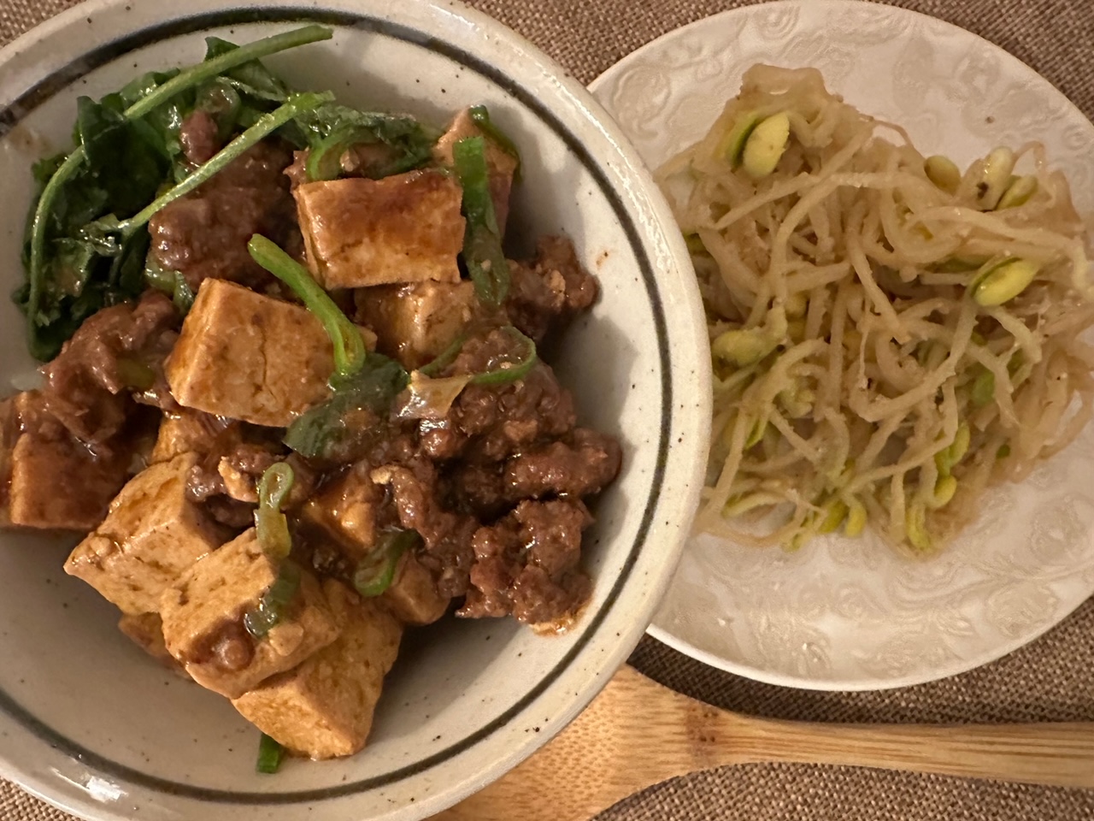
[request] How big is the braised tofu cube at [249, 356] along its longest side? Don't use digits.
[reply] four centimetres
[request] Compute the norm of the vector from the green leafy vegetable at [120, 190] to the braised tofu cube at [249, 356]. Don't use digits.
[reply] five centimetres
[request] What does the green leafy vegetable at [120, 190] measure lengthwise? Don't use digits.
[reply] eight centimetres
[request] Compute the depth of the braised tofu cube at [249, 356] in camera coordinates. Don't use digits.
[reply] twenty-two centimetres
